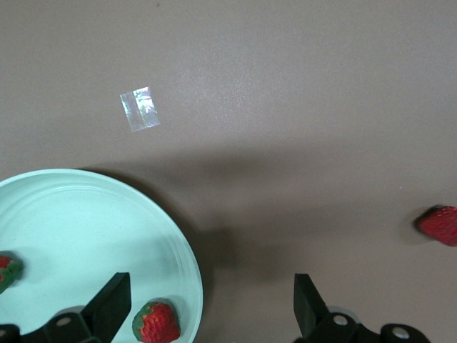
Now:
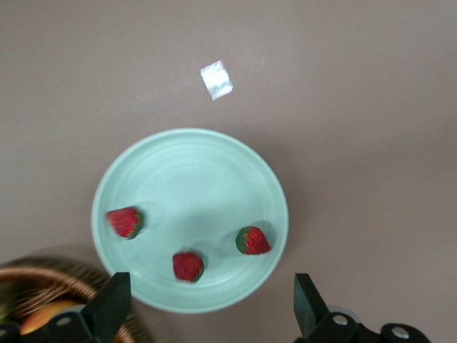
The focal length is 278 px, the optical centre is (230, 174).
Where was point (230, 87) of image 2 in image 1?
[155, 120]
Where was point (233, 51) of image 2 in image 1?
[167, 77]
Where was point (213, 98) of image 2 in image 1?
[133, 132]
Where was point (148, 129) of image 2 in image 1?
[45, 157]
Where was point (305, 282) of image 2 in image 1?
on the gripper
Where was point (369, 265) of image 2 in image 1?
out of view
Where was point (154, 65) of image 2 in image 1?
[62, 78]
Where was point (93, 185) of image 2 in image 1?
out of view
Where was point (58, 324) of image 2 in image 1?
on the gripper
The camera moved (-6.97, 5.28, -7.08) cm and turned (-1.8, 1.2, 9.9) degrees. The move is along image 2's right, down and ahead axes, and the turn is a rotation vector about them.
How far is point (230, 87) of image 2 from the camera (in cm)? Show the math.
In image 1: (155, 120)
Lens distortion: small
Without the rotation = (155, 120) rotated by (1.8, -1.2, -9.9) degrees = (139, 125)
Parallax in x = 139 - 230 = -91 px
Pixels from centre = 139 - 230 = -91 px
Depth = (focal length * move right - pixels from centre * move ahead) / parallax = (278 * (-6.97) - (-91) * (-7.08)) / (-91) = (-1937.66 - 644.28) / (-91) = -2581.94 / (-91) = 28.4 cm
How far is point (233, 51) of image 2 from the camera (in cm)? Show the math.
In image 1: (167, 77)
Lens distortion: small
Without the rotation = (167, 77) rotated by (1.8, -1.2, -9.9) degrees = (143, 80)
Parallax in x = 143 - 233 = -90 px
Pixels from centre = 143 - 230 = -87 px
Depth = (focal length * move right - pixels from centre * move ahead) / parallax = (278 * (-6.97) - (-87) * (-7.08)) / (-90) = (-1937.66 - 615.96) / (-90) = -2553.62 / (-90) = 28.4 cm
